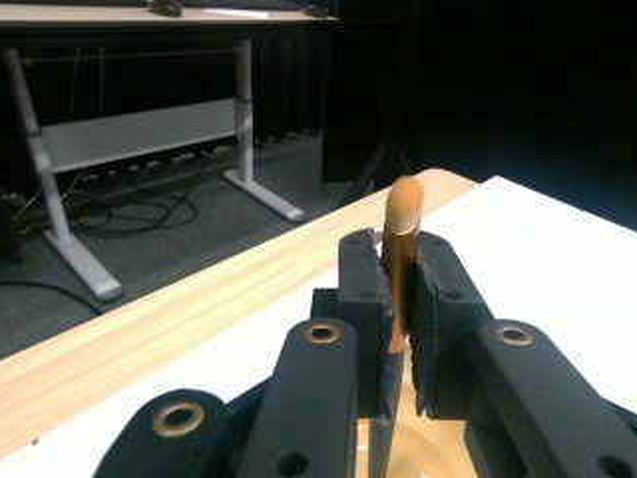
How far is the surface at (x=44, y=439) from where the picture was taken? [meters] 0.264 m
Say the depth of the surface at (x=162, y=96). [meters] 1.666 m
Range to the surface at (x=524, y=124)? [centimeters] 128.7 cm
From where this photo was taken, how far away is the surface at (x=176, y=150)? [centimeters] 215.1 cm
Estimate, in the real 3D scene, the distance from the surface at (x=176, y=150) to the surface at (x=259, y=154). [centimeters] 40.8 cm
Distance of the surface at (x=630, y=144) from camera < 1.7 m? yes
